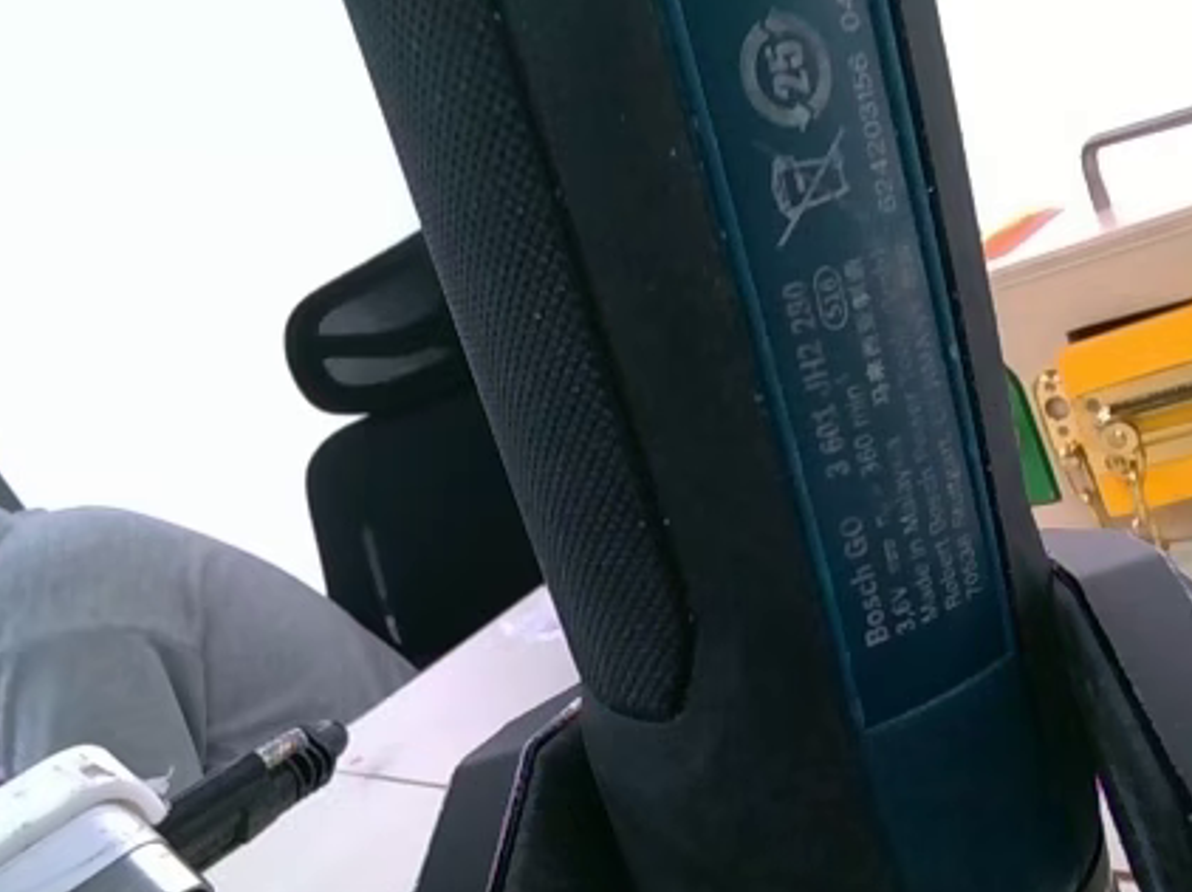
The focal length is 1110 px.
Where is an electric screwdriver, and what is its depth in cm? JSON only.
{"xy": [676, 139], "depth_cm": 5.7}
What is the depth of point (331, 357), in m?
0.971
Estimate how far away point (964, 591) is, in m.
0.069
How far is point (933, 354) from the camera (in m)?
0.065
